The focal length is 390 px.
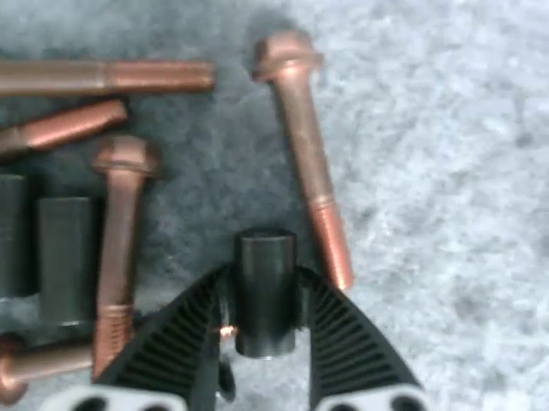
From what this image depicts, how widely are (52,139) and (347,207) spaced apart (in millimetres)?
85

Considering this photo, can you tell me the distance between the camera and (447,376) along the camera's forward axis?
123 mm

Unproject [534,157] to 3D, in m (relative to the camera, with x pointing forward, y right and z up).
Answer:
(0.117, 0.076, 0.015)

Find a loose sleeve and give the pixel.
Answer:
[62, 258]

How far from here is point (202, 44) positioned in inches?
4.30

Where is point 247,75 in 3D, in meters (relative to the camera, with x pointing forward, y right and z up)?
(0.111, -0.010, 0.037)

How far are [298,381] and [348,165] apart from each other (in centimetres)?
6.9

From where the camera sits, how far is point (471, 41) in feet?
0.368

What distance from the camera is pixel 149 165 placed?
0.103 metres

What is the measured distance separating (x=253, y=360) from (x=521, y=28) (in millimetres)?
128

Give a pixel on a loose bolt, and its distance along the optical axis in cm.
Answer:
(304, 154), 10.5 cm

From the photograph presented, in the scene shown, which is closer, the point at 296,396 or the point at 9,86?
the point at 9,86

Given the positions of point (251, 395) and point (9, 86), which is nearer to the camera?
point (9, 86)

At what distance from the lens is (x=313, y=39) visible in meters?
0.110

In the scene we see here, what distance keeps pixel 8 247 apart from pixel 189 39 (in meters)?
0.075

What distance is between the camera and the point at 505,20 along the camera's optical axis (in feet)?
0.368

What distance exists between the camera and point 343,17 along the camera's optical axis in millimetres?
110

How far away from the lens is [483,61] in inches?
4.45
